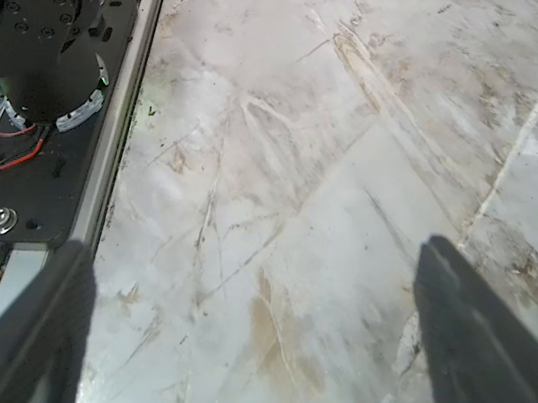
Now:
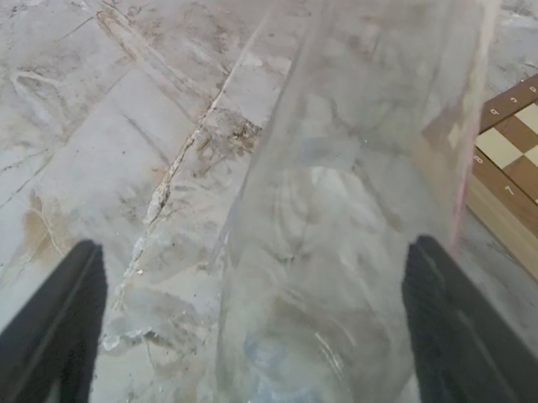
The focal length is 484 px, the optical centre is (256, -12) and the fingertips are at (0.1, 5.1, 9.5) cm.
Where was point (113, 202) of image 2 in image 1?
[354, 322]
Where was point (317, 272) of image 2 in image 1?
out of view
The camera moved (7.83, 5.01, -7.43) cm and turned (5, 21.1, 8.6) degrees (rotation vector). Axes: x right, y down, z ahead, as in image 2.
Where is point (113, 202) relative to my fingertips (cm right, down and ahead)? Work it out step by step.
Match in image 1: (354, 322)
Lens distortion: small
Corrected for the turn = (354, 322) rotated by (-5, -21.1, -8.6) degrees = (229, 373)
Shift in y = 373 − 202 = 171 px
Pixels from centre = 373 − (-12) = 385 px
Depth = (focal length × move down − pixels from centre × move ahead) ÷ shift = (484 × 5.01 − 385 × (-7.43)) ÷ 171 = (2424.84 − (-2860.55)) ÷ 171 = 5285.39 ÷ 171 = 30.9 cm
Right of the camera ≈ -9.1 cm
Down from the camera ≈ 12.8 cm
From the fingertips = (right, down, depth) − fingertips = (-9.1, 12.8, 30.9) − (0.1, 5.1, 9.5) = (-9.2, 7.7, 21.4) cm
Is that point where the fingertips would close? no
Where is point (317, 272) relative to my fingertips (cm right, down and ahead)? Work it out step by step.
Match in image 1: out of view, so can't triangulate
Estimated depth ≈ 11.8 cm
Right of the camera ≈ 1.5 cm
Down from the camera ≈ 6.5 cm
From the fingertips = (right, down, depth) − fingertips = (1.5, 6.5, 11.8) − (0.1, 5.1, 9.5) = (1.4, 1.4, 2.3) cm
Is that point where the fingertips would close? no
